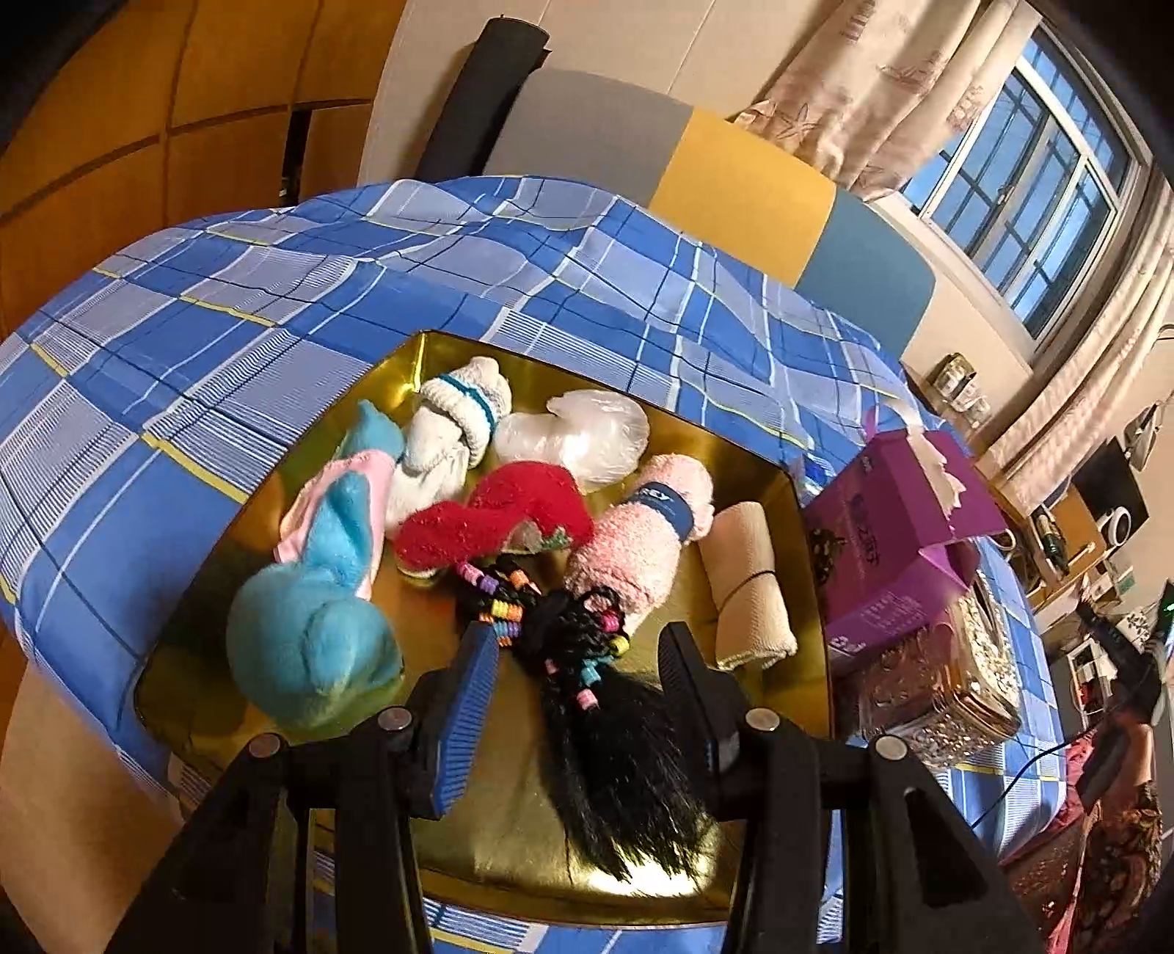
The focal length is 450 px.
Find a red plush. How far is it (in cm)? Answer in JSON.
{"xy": [527, 505], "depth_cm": 19.6}
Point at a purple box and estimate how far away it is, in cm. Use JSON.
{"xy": [907, 558], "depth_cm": 17.2}
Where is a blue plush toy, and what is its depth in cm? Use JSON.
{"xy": [307, 641], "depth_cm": 11.6}
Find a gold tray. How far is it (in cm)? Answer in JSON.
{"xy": [495, 856], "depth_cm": 14.4}
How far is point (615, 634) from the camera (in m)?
0.185
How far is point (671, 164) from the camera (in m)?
0.736
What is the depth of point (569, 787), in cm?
17.1
